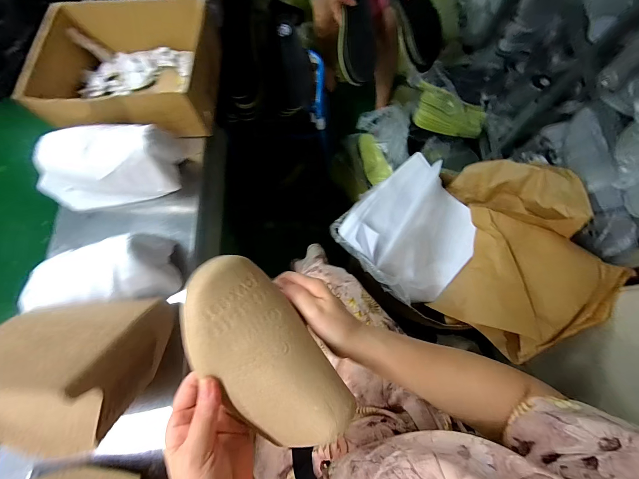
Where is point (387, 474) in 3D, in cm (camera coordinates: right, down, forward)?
(6.3, 21.7, 25.3)

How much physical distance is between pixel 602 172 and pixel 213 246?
1.143m

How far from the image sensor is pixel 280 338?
0.255m

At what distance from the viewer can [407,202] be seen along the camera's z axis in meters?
0.753

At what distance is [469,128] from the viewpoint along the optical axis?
3.603 ft

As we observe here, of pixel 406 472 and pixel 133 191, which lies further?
pixel 133 191

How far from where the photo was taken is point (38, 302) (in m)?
0.384

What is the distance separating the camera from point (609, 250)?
2.577 ft

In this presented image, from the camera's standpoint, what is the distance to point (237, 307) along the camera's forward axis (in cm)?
25.4

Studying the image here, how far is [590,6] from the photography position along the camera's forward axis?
0.708 meters

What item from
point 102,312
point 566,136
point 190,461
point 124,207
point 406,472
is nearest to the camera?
point 190,461

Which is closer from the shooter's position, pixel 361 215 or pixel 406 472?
pixel 406 472

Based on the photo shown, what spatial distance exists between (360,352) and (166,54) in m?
0.646

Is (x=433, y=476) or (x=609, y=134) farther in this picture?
(x=609, y=134)

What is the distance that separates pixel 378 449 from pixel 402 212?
57.1cm

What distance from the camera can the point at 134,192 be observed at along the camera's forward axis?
0.434 m

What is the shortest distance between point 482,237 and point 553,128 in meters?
0.549

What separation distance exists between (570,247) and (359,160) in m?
0.753

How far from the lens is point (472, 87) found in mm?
1085

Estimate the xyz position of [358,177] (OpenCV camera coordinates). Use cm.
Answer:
(16.5, -26.0, 116.3)

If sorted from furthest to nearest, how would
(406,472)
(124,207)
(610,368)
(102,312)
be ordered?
(610,368) → (124,207) → (102,312) → (406,472)

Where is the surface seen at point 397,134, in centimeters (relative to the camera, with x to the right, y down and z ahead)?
(30.5, -40.9, 107.0)

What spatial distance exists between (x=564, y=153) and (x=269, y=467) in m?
1.129
